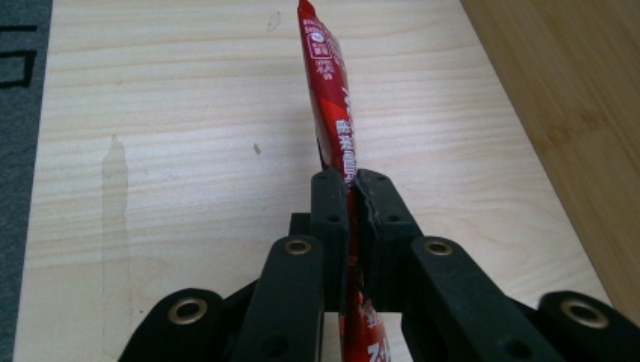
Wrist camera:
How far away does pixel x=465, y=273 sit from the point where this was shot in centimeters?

6.4 cm.

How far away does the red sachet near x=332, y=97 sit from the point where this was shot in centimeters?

10.8 cm.

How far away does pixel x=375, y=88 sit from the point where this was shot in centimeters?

17.4 cm.

